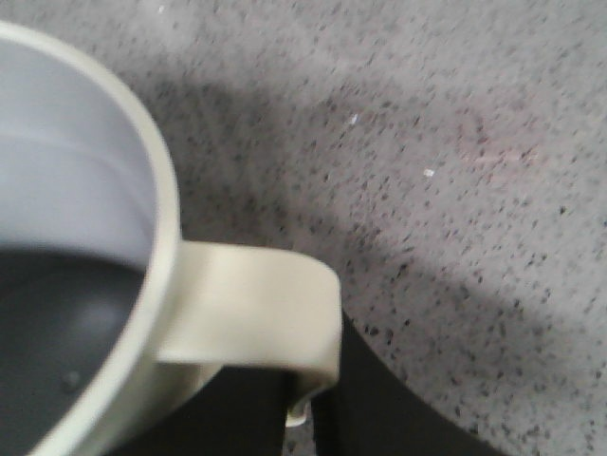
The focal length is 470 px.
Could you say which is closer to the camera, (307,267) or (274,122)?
(307,267)

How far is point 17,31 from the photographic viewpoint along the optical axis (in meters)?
0.089

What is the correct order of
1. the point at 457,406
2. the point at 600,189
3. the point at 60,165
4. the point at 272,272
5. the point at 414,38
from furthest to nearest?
the point at 414,38
the point at 600,189
the point at 457,406
the point at 60,165
the point at 272,272

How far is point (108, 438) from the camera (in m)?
0.073

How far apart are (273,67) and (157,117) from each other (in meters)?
0.054

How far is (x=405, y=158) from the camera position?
0.183m

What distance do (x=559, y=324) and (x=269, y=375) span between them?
117 millimetres

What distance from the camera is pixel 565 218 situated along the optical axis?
17.0 centimetres

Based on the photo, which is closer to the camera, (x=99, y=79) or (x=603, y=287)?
(x=99, y=79)

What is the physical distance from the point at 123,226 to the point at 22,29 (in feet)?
0.191

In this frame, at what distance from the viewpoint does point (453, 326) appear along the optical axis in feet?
0.508

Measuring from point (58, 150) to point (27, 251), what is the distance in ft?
0.168

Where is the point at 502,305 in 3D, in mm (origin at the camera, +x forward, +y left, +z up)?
(157, -68, -30)

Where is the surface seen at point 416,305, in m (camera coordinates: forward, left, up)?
(0.158, -0.039, -0.030)

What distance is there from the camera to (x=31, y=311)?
15.7 centimetres

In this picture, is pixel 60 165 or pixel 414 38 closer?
pixel 60 165

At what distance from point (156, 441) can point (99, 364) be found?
0.106 meters

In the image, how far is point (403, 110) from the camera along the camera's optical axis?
194 mm

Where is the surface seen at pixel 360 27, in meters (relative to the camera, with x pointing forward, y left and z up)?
(0.214, -0.028, 0.086)

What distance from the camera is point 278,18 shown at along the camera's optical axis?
216 mm

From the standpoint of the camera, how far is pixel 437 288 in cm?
16.0

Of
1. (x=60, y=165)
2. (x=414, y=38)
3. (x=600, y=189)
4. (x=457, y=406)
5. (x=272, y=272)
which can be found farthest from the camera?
(x=414, y=38)

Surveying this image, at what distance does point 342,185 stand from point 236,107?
0.191ft
